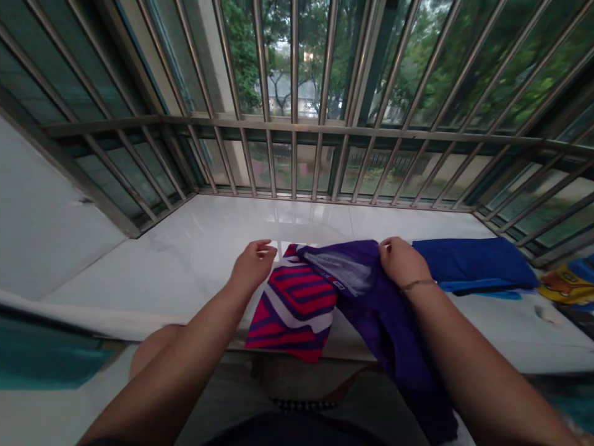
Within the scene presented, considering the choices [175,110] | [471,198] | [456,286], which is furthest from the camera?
[471,198]

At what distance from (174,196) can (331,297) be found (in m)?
0.89

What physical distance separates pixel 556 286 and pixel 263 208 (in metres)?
1.13

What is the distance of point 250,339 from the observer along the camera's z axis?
1.260 feet

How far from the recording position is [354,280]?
42.3 centimetres

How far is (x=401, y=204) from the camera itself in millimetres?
933

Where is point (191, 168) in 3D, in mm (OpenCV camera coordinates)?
(-495, -344, 943)

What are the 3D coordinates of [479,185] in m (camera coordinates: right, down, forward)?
(0.905, -0.241, 0.865)

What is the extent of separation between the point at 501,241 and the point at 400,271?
0.40m

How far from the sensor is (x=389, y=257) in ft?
1.32

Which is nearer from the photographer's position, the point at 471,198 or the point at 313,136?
the point at 313,136

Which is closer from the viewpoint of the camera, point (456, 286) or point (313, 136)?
point (456, 286)

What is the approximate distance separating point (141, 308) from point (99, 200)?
0.47 meters

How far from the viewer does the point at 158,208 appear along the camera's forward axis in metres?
0.88

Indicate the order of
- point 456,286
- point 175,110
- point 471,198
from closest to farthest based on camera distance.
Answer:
point 456,286
point 175,110
point 471,198

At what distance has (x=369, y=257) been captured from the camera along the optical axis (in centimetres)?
44.3

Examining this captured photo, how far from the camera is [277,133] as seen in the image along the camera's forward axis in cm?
74.2

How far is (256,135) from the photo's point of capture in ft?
2.68

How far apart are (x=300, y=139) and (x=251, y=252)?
64.2 cm

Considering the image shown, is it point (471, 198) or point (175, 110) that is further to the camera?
point (471, 198)

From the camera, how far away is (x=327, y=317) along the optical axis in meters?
0.38

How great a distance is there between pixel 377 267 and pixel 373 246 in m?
0.07

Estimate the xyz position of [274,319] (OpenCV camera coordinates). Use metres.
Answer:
(-0.041, 0.248, 0.391)
